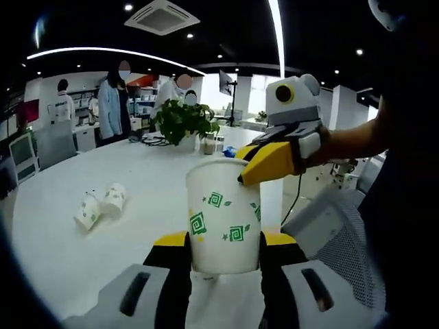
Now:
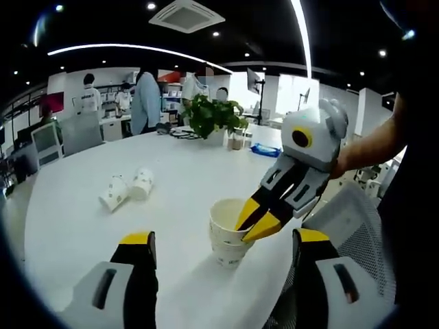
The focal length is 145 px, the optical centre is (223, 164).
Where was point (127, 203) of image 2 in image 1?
[101, 221]
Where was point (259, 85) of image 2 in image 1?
[231, 86]
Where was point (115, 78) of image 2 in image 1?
[89, 83]
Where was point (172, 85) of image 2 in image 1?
[145, 89]
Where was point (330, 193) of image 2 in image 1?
[308, 190]
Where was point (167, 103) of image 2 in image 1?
[140, 107]
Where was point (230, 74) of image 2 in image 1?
[203, 76]
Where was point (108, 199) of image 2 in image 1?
[83, 218]
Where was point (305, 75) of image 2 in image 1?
[278, 75]
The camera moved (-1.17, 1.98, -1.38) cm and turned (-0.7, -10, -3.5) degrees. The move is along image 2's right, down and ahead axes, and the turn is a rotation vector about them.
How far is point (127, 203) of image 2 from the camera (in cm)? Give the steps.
Same point in image 1: (101, 221)
Lens distortion: too large to triangulate
Estimated depth ≈ 33.2 cm
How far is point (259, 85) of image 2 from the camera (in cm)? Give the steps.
Same point in image 1: (231, 86)
Lens distortion: too large to triangulate
Estimated depth ≈ 214.5 cm
